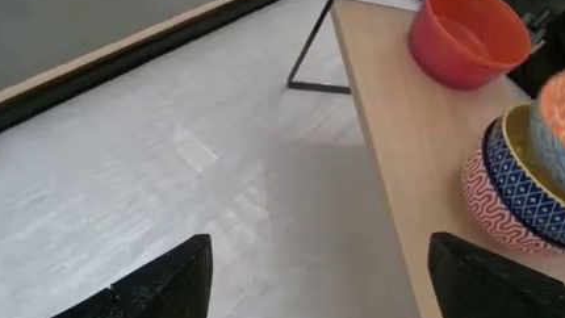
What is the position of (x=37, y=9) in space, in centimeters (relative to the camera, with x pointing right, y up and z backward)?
(-81.3, 49.4, -142.2)

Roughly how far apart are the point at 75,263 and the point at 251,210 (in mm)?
178

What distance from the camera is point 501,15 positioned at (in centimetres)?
44.2

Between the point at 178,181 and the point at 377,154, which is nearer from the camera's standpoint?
the point at 377,154

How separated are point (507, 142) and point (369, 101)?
4.83 inches

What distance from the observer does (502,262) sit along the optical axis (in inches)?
3.38

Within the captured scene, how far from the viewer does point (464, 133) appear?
405mm

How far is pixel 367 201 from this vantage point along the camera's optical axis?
1.690ft

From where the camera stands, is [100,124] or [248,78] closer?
[100,124]

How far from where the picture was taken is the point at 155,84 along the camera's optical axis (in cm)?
50.4

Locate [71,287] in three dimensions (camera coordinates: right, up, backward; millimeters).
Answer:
(-184, -111, -363)

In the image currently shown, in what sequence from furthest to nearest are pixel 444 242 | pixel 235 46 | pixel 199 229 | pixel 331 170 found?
pixel 235 46 → pixel 331 170 → pixel 199 229 → pixel 444 242

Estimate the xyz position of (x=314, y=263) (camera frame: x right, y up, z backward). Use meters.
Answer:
(0.034, -0.112, -0.451)

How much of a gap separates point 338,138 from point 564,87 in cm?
28.8

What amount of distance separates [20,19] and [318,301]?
1432mm

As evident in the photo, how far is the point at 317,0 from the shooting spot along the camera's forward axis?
0.689 metres

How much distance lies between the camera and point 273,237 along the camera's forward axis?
17.78 inches

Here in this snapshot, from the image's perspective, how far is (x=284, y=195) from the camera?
48.3cm

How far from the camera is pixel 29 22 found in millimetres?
1385

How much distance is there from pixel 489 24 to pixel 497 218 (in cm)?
23.9

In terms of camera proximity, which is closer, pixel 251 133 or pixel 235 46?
pixel 251 133

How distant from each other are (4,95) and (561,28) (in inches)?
30.42

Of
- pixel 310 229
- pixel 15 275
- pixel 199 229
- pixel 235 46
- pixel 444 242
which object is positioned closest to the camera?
pixel 444 242
